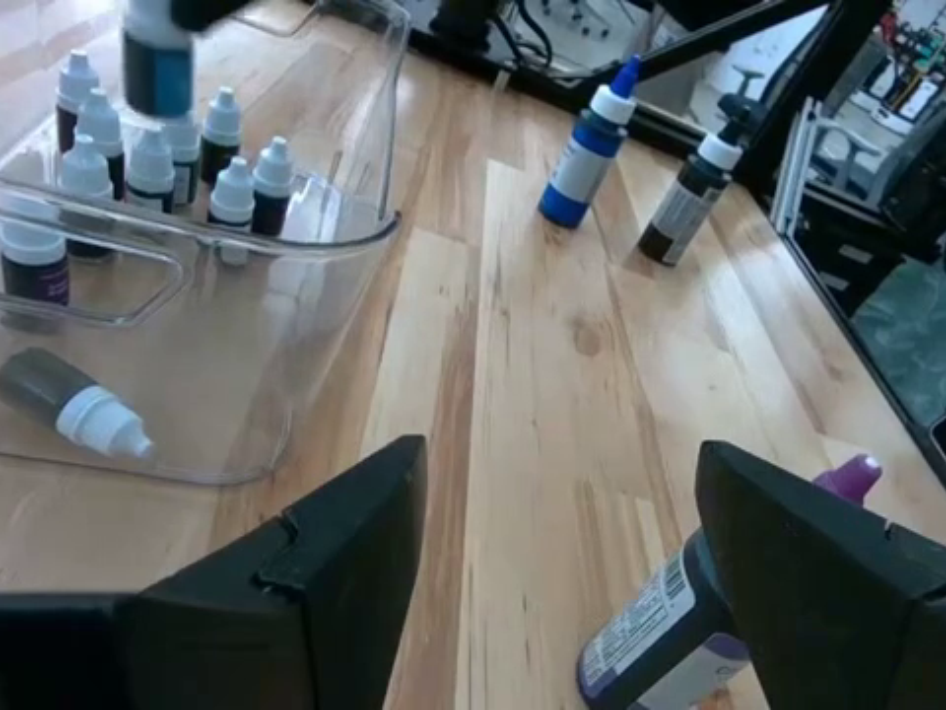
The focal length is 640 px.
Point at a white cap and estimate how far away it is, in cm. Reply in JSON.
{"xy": [99, 423], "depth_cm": 19.1}
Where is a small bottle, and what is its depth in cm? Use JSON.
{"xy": [42, 385], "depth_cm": 19.0}
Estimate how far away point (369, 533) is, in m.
0.077
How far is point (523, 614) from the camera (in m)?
0.221
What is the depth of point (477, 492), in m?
0.253
